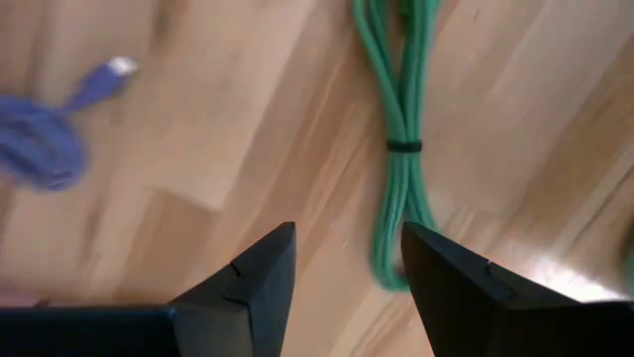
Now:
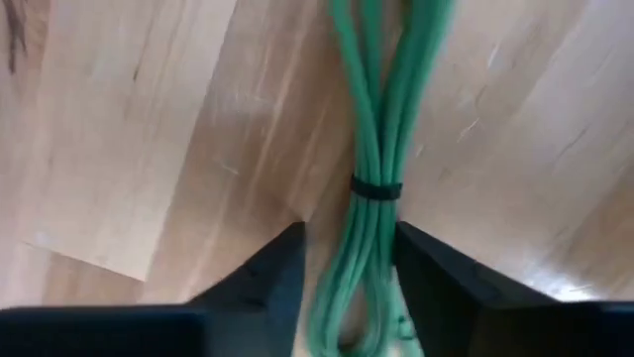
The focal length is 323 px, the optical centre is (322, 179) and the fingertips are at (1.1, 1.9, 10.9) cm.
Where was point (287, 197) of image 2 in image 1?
[331, 147]
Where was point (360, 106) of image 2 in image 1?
[383, 85]
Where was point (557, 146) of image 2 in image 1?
[515, 118]
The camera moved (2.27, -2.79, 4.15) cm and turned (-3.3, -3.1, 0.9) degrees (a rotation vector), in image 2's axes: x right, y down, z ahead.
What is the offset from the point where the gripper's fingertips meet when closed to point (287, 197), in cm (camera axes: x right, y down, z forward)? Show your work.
In image 1: (331, 147)
Lens distortion: small
Without the rotation = (331, 147) rotated by (3.3, 3.1, -0.9) degrees = (348, 128)
Shift in y = 128 - 197 = -69 px
Pixels from centre = 128 - 179 = -51 px
Depth = (focal length · move down - pixels from centre · move ahead) / shift = (323 · (-2.79) - (-51) · 4.15) / (-69) = (-901.17 - (-211.65)) / (-69) = -689.52 / (-69) = 10.0 cm
Right of the camera = (x - centre x) · depth / focal length = (287 - 322) · 10.0 / 323 = -1.1 cm
Down from the camera = (y - centre y) · depth / focal length = (197 - 179) · 10.0 / 323 = 0.6 cm
Offset = (right, down, depth) - fingertips = (-1.1, 0.6, 10.0) - (1.1, 1.9, 10.9) = (-2.2, -1.3, -0.9) cm
Between the fingers? maybe
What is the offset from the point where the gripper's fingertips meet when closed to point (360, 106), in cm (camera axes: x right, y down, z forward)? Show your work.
In image 1: (383, 85)
Lens distortion: small
Without the rotation = (383, 85) rotated by (3.3, 3.1, -0.9) degrees = (401, 62)
Shift in y = 62 - 106 = -44 px
Pixels from centre = 62 - 179 = -117 px
Depth = (focal length · move down - pixels from centre · move ahead) / shift = (323 · (-2.79) - (-117) · 4.15) / (-44) = (-901.17 - (-485.55)) / (-44) = -415.62 / (-44) = 9.4 cm
Right of the camera = (x - centre x) · depth / focal length = (360 - 322) · 9.4 / 323 = 1.1 cm
Down from the camera = (y - centre y) · depth / focal length = (106 - 179) · 9.4 / 323 = -2.1 cm
Offset = (right, down, depth) - fingertips = (1.1, -2.1, 9.4) - (1.1, 1.9, 10.9) = (0.0, -4.0, -1.5) cm
Between the fingers? no
